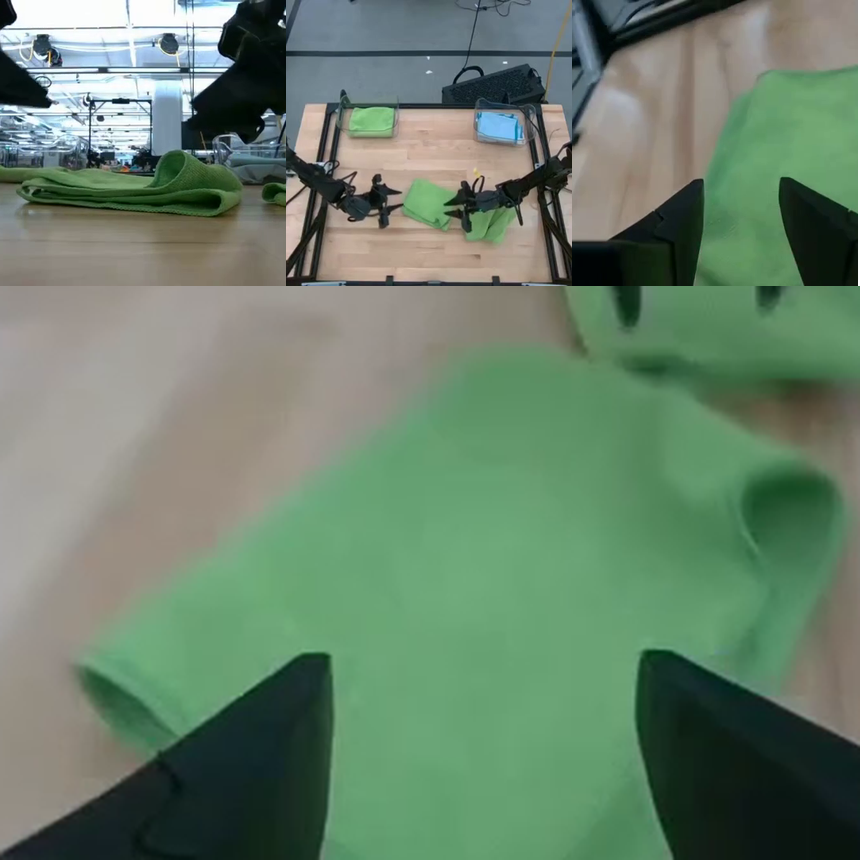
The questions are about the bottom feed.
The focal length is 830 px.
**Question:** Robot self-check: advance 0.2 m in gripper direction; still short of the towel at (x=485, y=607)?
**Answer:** no

